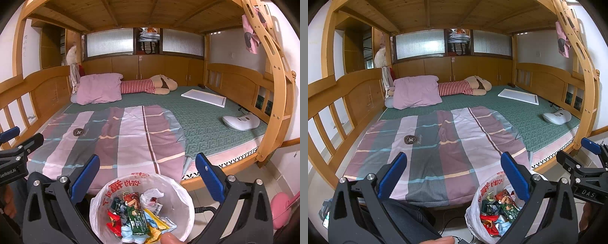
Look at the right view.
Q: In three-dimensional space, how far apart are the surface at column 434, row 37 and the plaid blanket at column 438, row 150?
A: 157 cm
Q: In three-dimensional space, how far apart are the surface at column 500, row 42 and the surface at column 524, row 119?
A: 148 cm
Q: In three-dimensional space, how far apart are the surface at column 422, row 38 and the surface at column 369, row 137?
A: 146 cm
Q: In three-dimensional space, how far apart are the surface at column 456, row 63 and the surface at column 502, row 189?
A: 158 cm
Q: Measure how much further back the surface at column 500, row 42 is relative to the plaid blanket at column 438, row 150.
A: 91 cm
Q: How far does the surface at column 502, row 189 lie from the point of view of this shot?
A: 36 cm
